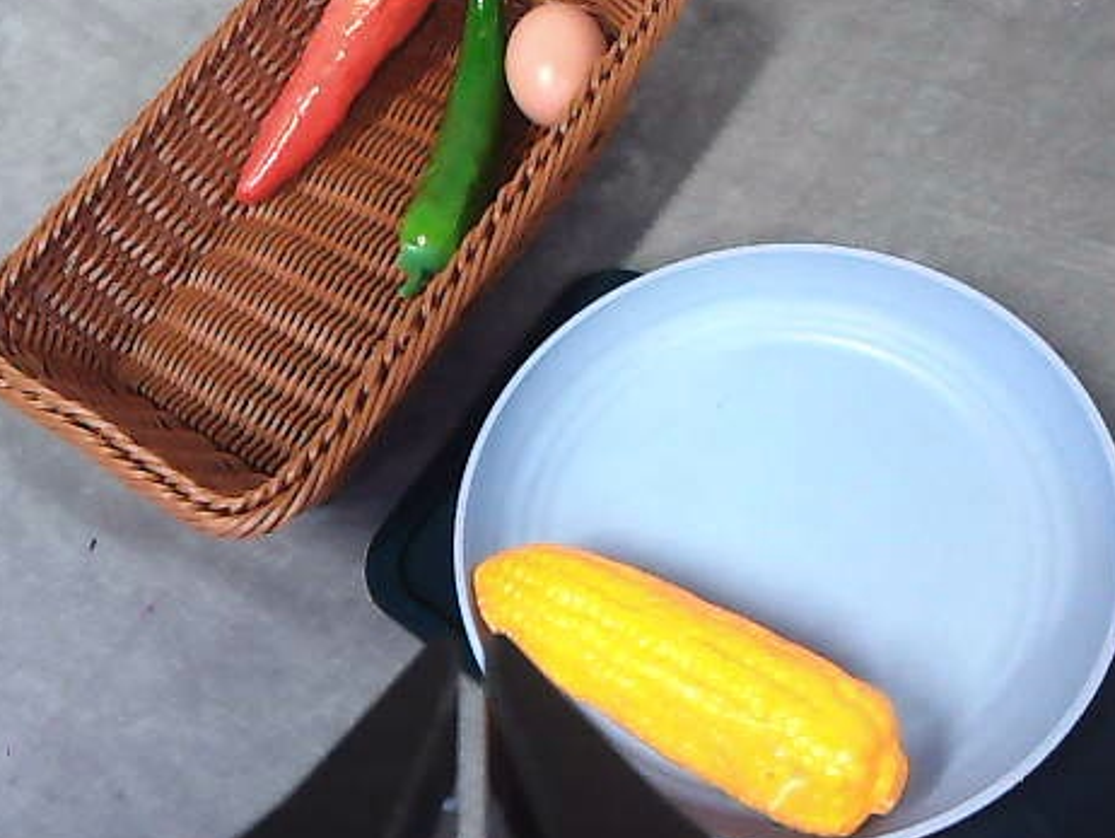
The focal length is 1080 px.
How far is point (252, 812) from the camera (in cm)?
37.0
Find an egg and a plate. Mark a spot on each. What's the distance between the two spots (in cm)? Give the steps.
Egg: at (556, 44), depth ≈ 43.6 cm
Plate: at (819, 433), depth ≈ 37.0 cm
Difference across the image ≈ 17.5 cm
Depth difference = 43.6 - 37.0 = 6.6 cm
Total distance = sqrt(difference across the image^2 + depth difference^2) = sqrt(17.5^2 + 6.6^2) = 18.7 cm
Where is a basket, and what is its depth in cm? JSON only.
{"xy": [218, 346], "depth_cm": 46.5}
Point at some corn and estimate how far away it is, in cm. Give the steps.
Position in the image: (739, 703)
Edges: (486, 560), (899, 796)
Span in pixels = sqrt((899 - 486)^2 + (796 - 560)^2) = 476 px
True span ≈ 13.3 cm
Distance = focal length * true span / span in pixels = 1080 * 13.3 / 476 = 30.2 cm
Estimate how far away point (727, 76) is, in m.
0.473
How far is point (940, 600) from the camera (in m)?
0.330
